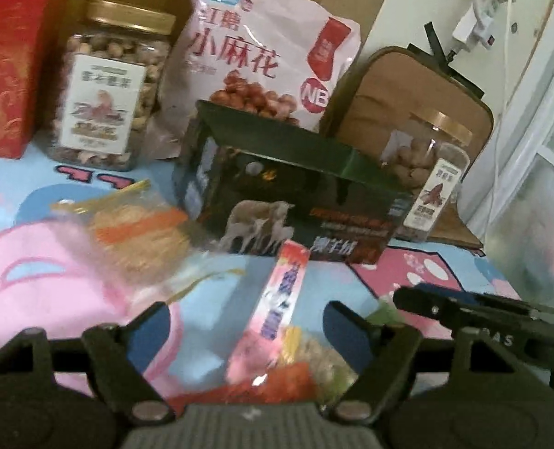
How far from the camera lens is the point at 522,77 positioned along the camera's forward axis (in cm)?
54.5

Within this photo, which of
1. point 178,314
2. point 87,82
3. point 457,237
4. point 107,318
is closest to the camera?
point 107,318

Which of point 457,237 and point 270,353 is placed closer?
point 270,353

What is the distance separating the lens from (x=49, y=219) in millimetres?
202

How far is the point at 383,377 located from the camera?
0.069m

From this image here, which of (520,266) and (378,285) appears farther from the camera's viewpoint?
(520,266)

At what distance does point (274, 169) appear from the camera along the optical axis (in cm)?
23.2

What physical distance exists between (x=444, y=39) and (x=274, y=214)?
44.8 cm

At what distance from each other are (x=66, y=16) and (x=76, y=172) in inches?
7.32

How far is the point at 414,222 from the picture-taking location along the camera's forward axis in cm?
41.3

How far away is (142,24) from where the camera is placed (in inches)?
9.12

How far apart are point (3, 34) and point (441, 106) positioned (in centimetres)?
59.5

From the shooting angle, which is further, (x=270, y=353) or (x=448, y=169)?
(x=448, y=169)

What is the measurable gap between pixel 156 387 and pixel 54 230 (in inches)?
5.05

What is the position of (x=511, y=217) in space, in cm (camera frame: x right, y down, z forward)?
(49.2, -1.6, 59.6)

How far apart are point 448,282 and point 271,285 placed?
28.1 centimetres

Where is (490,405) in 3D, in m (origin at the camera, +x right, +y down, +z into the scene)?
(0.045, 0.037, 0.053)

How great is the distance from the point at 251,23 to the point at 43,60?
209mm

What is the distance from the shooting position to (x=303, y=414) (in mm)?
59

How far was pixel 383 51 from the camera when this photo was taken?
0.428 m

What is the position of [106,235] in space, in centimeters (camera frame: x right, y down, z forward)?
(-9.7, 0.6, 17.9)

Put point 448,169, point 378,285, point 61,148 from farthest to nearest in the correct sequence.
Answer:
1. point 448,169
2. point 378,285
3. point 61,148

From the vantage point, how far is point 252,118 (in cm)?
33.1
